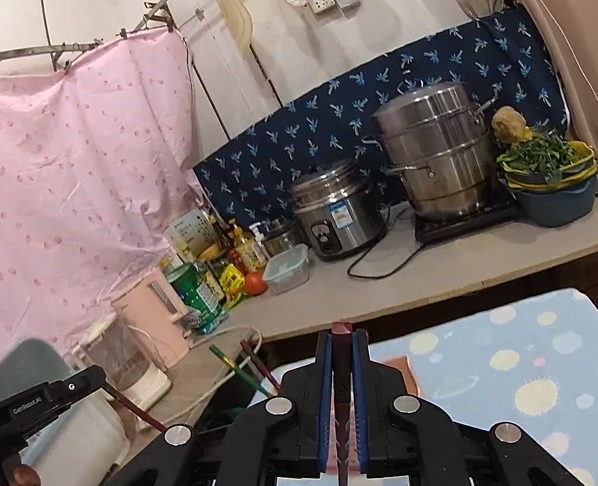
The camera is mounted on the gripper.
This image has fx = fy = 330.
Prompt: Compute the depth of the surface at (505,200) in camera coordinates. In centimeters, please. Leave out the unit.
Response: 69.0

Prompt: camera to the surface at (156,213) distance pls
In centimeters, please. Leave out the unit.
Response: 117.7

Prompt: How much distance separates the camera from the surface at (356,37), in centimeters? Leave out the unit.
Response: 103.2

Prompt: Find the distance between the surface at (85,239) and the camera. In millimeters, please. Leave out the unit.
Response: 839

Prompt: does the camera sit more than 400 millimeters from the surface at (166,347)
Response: Yep.

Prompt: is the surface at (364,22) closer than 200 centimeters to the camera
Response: Yep.

